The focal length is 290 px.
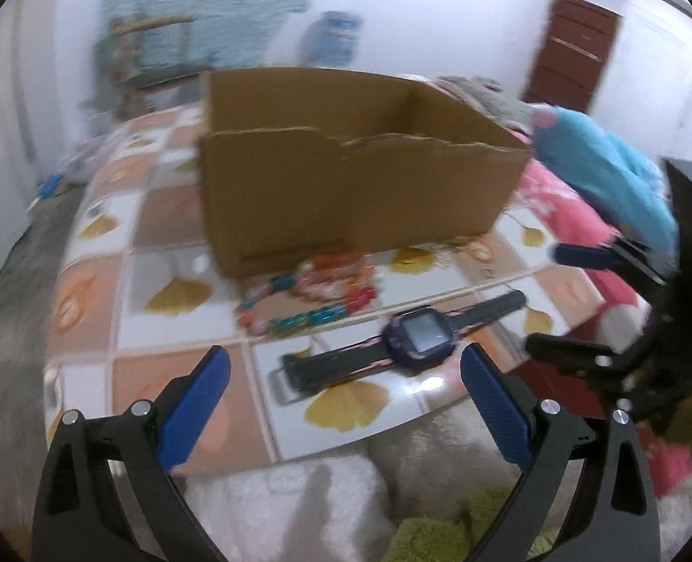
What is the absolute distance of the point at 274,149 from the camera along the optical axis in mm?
151

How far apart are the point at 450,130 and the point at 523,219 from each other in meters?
0.16

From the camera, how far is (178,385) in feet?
0.25

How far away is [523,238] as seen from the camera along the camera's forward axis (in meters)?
0.32

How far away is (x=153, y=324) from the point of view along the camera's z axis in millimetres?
171

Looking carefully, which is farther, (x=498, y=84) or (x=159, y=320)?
(x=498, y=84)

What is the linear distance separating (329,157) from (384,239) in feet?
0.35

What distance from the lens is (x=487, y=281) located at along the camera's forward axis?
262mm

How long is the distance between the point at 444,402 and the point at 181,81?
136.0cm

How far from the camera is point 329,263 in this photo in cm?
21.9

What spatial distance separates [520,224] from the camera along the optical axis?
334 millimetres

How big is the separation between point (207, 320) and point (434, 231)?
22.0 cm

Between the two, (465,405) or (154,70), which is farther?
(154,70)

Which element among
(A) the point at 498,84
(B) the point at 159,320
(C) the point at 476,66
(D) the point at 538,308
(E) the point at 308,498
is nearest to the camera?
(E) the point at 308,498

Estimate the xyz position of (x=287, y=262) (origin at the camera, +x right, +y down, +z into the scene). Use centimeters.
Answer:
(-4.6, -1.5, 22.8)

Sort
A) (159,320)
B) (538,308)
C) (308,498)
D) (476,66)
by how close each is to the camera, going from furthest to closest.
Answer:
1. (476,66)
2. (538,308)
3. (159,320)
4. (308,498)

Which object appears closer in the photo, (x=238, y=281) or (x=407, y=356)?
(x=407, y=356)

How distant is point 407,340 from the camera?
0.18 m

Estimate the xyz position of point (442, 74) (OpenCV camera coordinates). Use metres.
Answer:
(0.760, -1.614, 1.766)

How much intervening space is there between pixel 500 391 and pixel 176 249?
0.812 ft

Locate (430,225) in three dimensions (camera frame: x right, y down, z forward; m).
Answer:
(0.080, -0.053, 0.264)

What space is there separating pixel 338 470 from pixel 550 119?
0.72 m

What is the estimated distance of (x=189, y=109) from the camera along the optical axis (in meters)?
0.44
